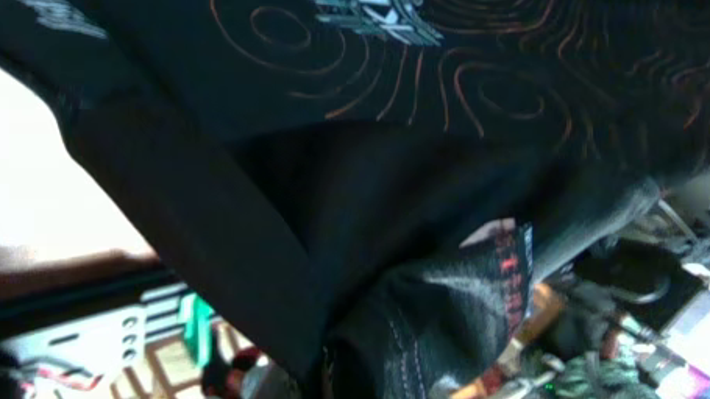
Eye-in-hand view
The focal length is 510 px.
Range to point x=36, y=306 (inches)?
The depth is 10.5 inches.
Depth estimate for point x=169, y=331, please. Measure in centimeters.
32.5 centimeters, roughly.
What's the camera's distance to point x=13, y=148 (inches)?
Roughly 8.1 inches.
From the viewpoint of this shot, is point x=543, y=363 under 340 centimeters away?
yep
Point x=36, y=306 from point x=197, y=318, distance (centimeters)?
They're about 9.8 centimeters apart.
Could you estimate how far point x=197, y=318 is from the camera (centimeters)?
That's 33.0 centimeters.
